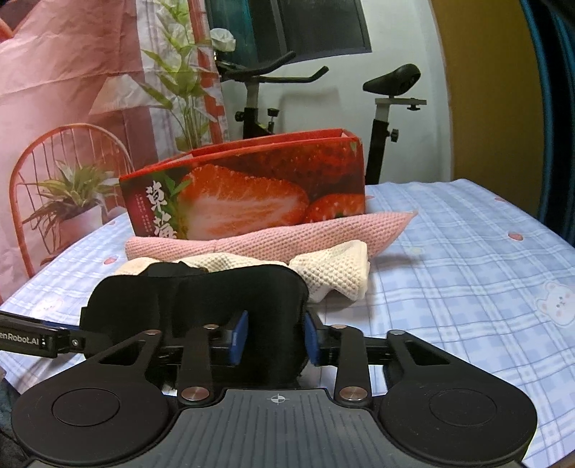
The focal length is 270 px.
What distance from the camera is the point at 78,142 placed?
0.533 metres

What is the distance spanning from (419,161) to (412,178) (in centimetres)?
9.5

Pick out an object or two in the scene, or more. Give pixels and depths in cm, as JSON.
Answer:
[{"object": "exercise bike", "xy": [381, 119], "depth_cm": 86.7}, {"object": "pink plant-print curtain", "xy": [72, 89], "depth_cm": 46.5}]

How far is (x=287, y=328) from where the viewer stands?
0.130 metres

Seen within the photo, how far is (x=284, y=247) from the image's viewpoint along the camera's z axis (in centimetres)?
25.2

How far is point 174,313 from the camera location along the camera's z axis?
0.150m

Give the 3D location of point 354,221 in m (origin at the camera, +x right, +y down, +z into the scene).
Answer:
(0.073, -0.028, 0.238)

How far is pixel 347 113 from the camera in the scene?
115.5 centimetres

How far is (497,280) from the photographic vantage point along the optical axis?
7.48 inches

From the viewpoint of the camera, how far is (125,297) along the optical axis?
0.165m

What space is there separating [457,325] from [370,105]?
123.6 cm

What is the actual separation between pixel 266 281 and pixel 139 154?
0.786 metres

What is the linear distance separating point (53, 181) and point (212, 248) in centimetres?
56.9

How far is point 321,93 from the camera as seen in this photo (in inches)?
45.80

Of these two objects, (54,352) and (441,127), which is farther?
(441,127)

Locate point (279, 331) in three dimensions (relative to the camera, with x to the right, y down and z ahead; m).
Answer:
(0.002, 0.039, 0.130)

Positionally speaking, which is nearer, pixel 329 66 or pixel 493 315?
pixel 493 315

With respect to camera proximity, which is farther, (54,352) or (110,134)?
(110,134)
